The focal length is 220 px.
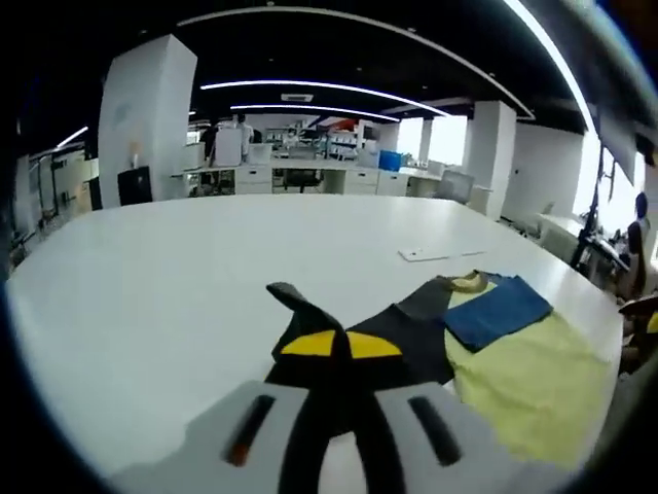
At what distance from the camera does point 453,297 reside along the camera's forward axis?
338 mm

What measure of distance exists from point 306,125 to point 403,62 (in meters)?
3.780

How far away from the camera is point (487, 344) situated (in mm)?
233

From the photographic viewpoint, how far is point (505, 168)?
328.8 cm

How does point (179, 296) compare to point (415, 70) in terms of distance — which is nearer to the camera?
point (179, 296)

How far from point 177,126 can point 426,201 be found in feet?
9.382

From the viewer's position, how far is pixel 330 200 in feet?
2.916

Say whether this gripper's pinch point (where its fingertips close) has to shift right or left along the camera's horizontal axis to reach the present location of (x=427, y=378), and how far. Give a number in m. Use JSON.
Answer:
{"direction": "right", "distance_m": 0.106}

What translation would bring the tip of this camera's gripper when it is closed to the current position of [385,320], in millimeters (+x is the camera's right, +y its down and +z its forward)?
(70, 64, 168)

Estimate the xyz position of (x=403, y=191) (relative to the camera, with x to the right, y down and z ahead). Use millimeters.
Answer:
(808, -604, 2544)

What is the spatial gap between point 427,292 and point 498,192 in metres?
4.541

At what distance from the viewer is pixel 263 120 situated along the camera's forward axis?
5.505 meters

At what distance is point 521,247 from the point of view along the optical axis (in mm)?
602

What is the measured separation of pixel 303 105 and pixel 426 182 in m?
4.654

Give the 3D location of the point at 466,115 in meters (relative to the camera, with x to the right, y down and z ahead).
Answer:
(3.320, -3.236, 4.190)

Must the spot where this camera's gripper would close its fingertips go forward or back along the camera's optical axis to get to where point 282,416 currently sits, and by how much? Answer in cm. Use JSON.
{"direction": "back", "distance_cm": 8.0}

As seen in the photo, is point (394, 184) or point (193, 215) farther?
point (394, 184)

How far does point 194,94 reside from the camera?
3.277 meters

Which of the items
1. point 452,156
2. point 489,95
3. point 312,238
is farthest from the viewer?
point 452,156

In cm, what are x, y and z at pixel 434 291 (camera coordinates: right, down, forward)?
(17.2, 9.1, 35.3)

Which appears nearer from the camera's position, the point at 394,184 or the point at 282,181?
the point at 394,184

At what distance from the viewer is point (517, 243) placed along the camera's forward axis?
63.6cm

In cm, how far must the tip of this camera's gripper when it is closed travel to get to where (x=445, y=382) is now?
18.7

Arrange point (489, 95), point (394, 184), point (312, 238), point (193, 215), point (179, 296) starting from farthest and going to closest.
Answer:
point (489, 95) > point (394, 184) > point (193, 215) > point (312, 238) > point (179, 296)

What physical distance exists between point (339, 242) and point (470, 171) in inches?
179.90

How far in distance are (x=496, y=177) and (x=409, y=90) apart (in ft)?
9.315

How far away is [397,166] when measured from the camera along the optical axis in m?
2.669
